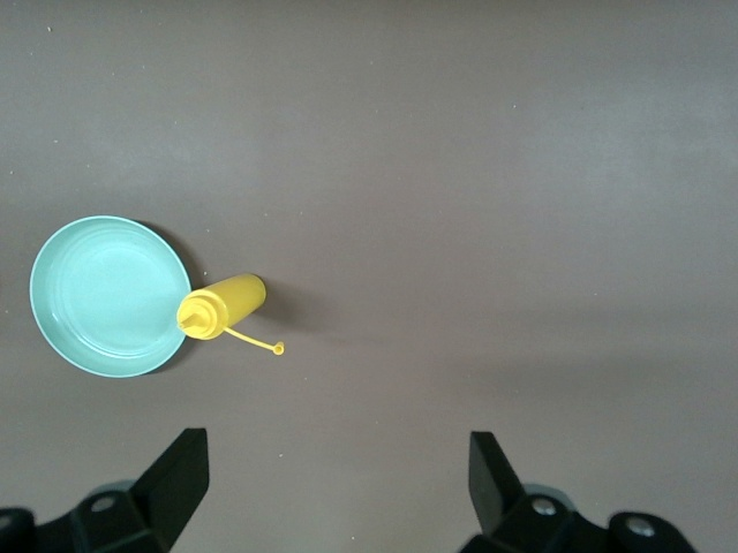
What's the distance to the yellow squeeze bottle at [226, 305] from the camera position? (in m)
0.405 metres
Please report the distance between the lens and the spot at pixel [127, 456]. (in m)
0.588 metres
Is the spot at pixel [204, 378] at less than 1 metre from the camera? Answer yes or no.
yes
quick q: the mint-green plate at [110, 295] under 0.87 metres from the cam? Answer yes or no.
yes
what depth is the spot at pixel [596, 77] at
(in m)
0.500 metres
